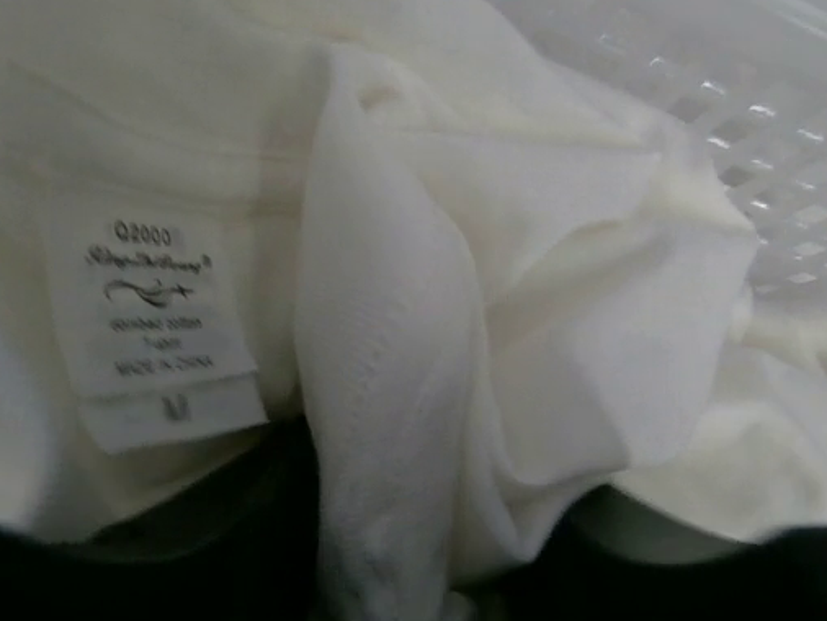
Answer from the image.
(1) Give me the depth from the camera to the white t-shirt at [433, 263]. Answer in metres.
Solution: 0.088
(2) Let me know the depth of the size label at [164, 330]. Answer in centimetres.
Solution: 10.1
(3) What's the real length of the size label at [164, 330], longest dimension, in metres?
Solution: 0.042
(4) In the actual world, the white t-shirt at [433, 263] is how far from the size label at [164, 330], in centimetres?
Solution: 4.5
